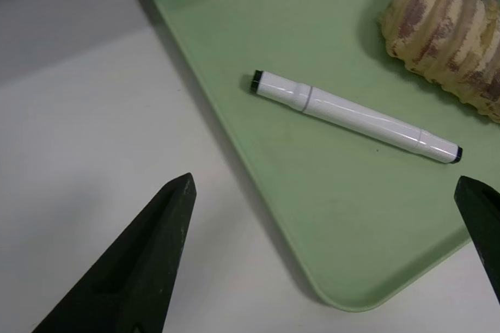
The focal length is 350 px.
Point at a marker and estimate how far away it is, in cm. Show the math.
Pixel: (355, 116)
Edge pixels: (252, 79), (460, 156)
Apparent span = √((460 - 252)² + (156 - 79)²) = 222 px
Real span ≈ 15.0 cm
Depth = focal length · real span / apparent span = 350 · 15.0 / 222 = 23.6 cm
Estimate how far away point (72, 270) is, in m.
0.198
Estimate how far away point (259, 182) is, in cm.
21.8
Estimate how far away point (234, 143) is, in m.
0.216
